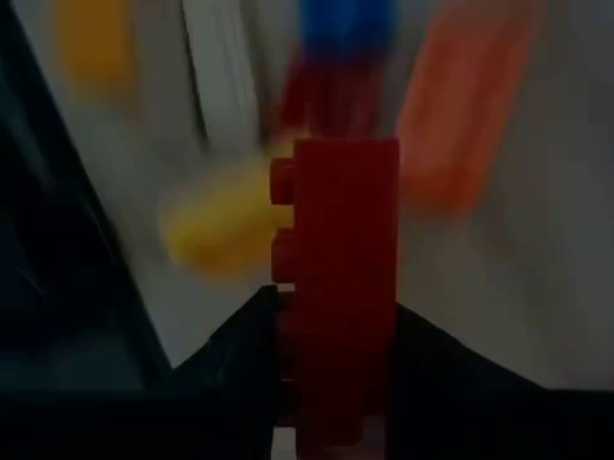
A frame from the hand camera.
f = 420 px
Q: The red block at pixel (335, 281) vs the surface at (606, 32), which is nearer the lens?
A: The red block at pixel (335, 281)
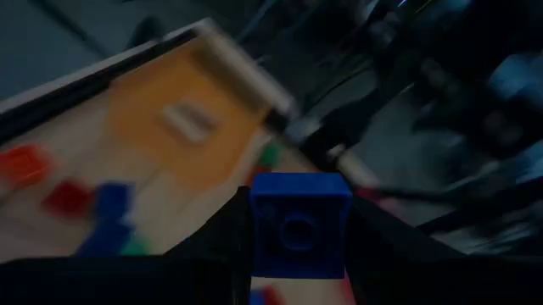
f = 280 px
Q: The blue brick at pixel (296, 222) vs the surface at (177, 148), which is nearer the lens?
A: The blue brick at pixel (296, 222)
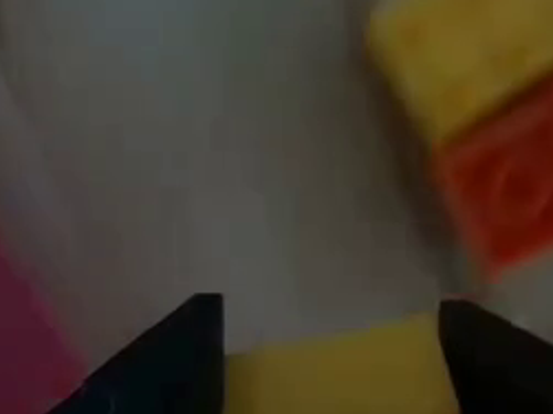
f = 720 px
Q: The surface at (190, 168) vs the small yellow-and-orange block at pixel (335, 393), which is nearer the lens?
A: The small yellow-and-orange block at pixel (335, 393)
